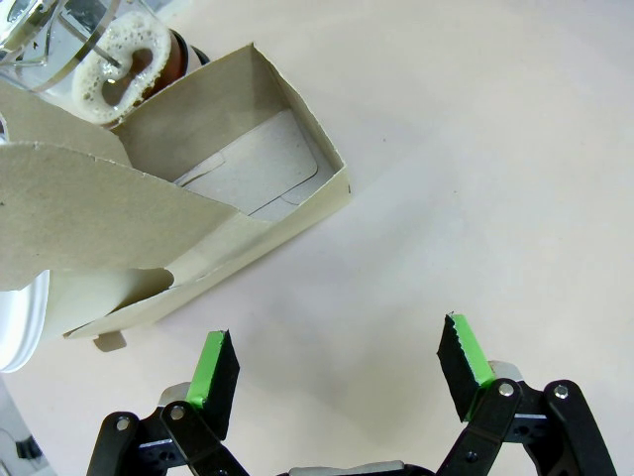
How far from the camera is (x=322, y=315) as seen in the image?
0.776 ft

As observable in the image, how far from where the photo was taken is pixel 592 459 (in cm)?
6.4

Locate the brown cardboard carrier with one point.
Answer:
(199, 212)

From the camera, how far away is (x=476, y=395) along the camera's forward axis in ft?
0.32

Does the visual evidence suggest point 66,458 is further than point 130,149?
Yes

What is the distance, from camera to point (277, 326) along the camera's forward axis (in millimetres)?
240

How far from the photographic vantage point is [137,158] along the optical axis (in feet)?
0.66

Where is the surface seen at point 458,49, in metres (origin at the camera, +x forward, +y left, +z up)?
(0.231, -0.107, 0.147)

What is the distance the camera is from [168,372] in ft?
0.82

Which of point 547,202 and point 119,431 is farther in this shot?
point 547,202

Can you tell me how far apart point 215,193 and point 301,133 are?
0.247 ft

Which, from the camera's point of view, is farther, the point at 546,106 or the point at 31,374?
the point at 31,374

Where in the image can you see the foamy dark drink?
[124,74]

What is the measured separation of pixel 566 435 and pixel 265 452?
0.22 m

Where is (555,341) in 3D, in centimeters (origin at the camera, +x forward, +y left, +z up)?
(21.2, -17.1, -7.0)

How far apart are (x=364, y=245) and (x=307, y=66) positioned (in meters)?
0.14

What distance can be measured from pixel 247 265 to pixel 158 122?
11.2cm

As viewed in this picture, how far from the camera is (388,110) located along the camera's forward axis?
0.777ft

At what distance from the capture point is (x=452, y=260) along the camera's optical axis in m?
0.23
